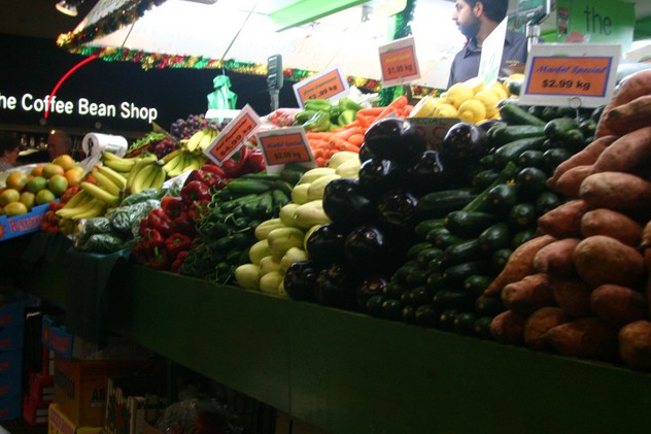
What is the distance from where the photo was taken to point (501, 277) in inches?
53.0

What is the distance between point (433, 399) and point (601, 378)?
38 cm

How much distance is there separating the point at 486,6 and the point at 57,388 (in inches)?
116

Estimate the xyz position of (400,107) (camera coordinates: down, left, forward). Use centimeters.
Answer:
(-39, -27, 272)

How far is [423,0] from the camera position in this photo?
22.0ft

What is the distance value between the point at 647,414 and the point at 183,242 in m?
1.95

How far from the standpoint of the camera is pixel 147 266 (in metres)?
2.86

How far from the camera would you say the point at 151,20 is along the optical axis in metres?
5.94

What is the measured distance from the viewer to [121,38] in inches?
230

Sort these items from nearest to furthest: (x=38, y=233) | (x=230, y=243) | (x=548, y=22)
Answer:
(x=230, y=243) < (x=38, y=233) < (x=548, y=22)

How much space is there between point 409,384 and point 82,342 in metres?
2.54

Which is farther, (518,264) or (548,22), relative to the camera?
(548,22)

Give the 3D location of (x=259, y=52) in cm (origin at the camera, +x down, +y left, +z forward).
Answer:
(-141, 57, 656)

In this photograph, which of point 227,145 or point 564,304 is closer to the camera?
point 564,304

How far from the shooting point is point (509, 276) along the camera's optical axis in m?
1.33

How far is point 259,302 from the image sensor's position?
6.66ft

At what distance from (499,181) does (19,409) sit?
4.06m

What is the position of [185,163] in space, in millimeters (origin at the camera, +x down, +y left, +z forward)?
(-280, 729, 3978)

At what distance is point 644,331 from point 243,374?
1254 millimetres

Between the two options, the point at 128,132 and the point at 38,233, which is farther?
the point at 128,132

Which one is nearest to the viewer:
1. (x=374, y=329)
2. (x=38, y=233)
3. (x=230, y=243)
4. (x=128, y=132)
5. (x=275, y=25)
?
(x=374, y=329)

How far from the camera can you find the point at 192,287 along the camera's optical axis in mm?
2411

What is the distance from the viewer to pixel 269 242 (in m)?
2.16
